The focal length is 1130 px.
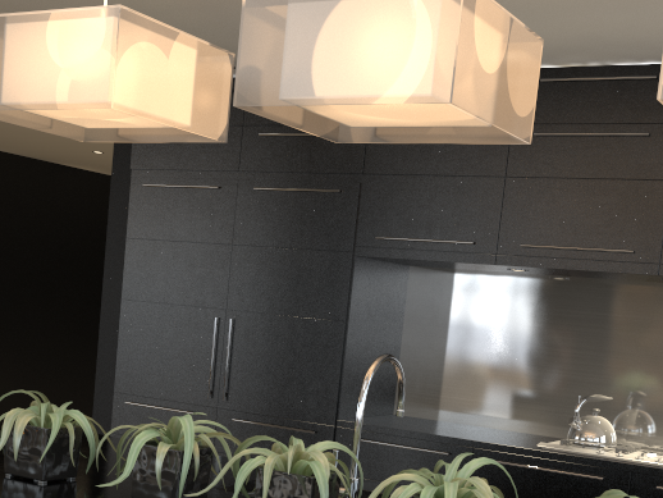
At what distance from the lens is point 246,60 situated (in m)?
2.73

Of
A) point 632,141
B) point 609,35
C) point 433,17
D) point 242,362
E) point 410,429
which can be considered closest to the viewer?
point 433,17

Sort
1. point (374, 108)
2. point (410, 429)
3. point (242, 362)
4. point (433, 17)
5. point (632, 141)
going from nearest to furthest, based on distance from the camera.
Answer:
point (433, 17), point (374, 108), point (632, 141), point (410, 429), point (242, 362)

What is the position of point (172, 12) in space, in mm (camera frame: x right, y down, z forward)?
(-664, -967, 4829)

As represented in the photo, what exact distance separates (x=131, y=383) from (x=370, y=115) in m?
3.70

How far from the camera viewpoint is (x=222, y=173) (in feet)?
20.0

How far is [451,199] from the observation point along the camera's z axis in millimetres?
5488

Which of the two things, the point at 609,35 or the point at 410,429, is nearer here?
the point at 609,35

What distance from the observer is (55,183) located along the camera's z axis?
11126mm

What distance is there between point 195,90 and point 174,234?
3.02 meters

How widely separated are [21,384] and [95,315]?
4.23 ft

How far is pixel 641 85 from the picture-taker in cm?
515

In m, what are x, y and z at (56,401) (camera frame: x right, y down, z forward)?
(-2.79, 1.53, 11.25)

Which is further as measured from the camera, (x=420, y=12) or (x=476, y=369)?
(x=476, y=369)

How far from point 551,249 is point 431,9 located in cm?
287

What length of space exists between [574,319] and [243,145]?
191cm

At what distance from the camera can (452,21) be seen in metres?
2.51

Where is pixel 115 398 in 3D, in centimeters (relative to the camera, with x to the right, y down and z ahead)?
(-122, 84, 628)

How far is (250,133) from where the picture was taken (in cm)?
602

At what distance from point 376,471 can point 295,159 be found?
163 cm

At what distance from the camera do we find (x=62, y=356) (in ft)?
37.1

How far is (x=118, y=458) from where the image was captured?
280 centimetres

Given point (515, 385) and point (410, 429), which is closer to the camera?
point (410, 429)
